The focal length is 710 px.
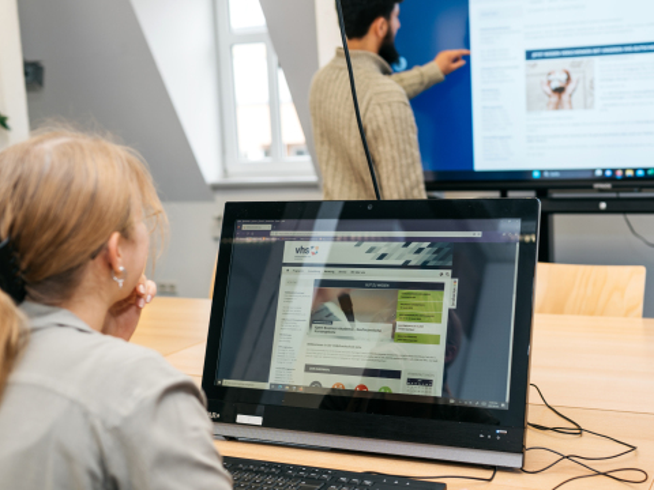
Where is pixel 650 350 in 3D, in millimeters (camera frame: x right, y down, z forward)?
(628, 205, 1335)

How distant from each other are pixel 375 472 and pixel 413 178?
122 centimetres

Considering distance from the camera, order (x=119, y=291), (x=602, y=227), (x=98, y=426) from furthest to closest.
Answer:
(x=602, y=227)
(x=119, y=291)
(x=98, y=426)

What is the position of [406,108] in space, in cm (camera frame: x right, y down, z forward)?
(22, -38, 194)

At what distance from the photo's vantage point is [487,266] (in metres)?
0.87

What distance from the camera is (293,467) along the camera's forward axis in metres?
0.83

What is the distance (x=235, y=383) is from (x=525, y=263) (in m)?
0.42

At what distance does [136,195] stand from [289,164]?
3617 mm

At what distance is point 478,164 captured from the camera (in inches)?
106

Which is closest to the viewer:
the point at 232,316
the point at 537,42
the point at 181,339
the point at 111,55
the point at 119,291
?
the point at 119,291

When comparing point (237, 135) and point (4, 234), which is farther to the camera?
point (237, 135)

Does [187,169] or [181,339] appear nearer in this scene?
[181,339]

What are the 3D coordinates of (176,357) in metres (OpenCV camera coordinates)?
(-0.30, 0.23, 1.47)

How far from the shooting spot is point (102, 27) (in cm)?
387

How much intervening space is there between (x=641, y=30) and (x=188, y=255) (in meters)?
2.90

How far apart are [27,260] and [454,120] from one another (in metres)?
2.27

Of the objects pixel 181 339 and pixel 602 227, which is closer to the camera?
pixel 181 339

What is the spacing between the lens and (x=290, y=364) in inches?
36.9

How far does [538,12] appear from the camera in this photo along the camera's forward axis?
2.46 metres

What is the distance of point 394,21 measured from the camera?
2650 mm

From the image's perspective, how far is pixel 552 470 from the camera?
0.81 meters

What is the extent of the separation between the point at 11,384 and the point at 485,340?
516 mm

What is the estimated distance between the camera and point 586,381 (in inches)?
45.4
